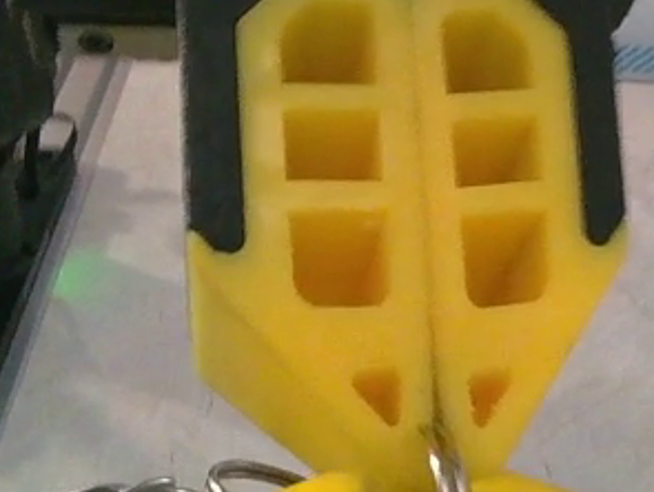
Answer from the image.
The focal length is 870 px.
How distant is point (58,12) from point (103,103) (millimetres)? 468
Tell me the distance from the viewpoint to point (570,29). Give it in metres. 0.101
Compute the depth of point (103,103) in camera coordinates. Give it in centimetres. 58.2
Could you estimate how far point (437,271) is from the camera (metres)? 0.094
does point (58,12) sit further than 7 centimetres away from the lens Yes.
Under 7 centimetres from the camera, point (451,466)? No.
